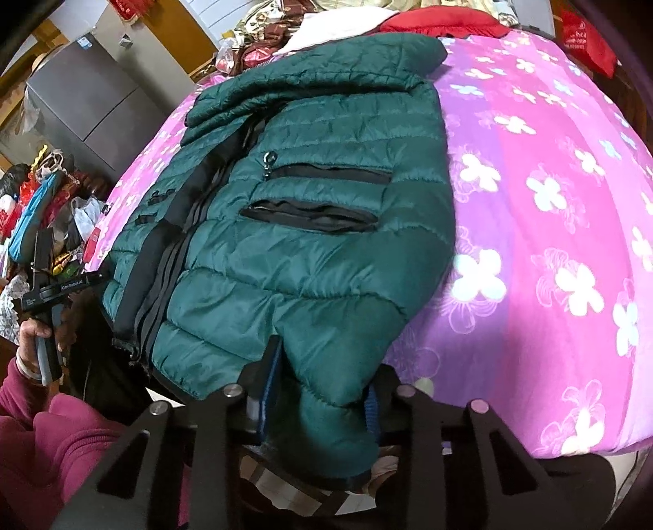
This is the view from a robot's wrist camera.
3D distance between the spot at pixel [299, 410] and the spot at pixel [119, 226] ... 612 mm
distance camera to the spot at pixel [289, 144] ... 216 mm
camera depth of the spot at pixel [299, 410] ... 96 mm
the spot at pixel [243, 261] depth value ... 156 mm
the spot at pixel [398, 396] ↔ the spot at pixel [161, 407] distance ... 80 mm
the spot at pixel [296, 186] camera range ... 178 mm
the spot at pixel [398, 396] camera depth ... 74 mm
